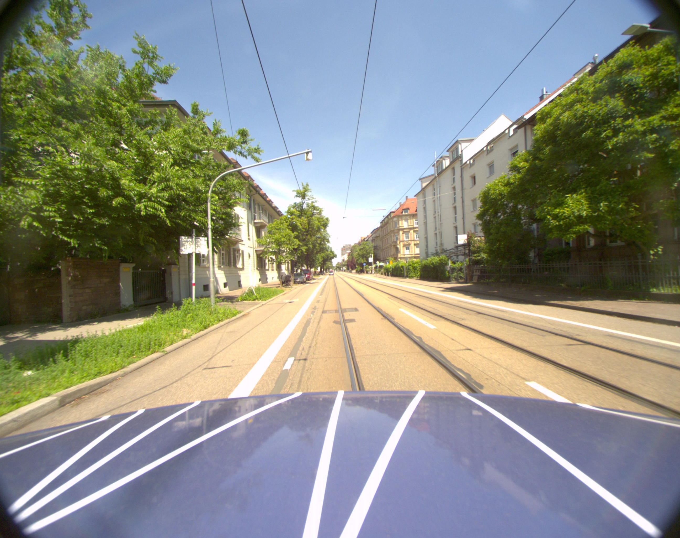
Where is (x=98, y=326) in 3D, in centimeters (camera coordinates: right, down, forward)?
(-818, 184, 804)

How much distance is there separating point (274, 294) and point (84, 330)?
9383mm

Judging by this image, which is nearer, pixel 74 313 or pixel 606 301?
pixel 74 313

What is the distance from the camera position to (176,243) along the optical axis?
1063 centimetres

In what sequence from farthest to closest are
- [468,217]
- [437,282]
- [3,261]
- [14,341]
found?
1. [468,217]
2. [437,282]
3. [3,261]
4. [14,341]

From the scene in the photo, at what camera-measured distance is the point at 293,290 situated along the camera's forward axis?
2195cm

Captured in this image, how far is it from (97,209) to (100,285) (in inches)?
124

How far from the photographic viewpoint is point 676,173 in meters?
7.40

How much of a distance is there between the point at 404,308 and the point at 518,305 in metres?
4.60

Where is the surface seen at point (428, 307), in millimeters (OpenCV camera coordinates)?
(3469, 1420, 9566)

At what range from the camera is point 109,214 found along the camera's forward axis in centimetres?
705

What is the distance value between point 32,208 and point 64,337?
3.55 meters

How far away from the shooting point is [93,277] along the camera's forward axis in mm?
8726

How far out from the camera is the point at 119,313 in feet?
31.9

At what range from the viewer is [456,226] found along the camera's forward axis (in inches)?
1305

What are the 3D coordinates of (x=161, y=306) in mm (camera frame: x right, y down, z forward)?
(-9321, 1810, 12387)

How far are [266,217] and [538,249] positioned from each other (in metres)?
28.2

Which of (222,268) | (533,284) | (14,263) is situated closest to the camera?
(14,263)

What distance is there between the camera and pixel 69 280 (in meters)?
7.98

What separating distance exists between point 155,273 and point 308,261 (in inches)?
1299

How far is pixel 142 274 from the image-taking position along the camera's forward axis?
11.6 m

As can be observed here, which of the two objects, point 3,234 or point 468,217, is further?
point 468,217

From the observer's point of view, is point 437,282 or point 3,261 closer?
point 3,261
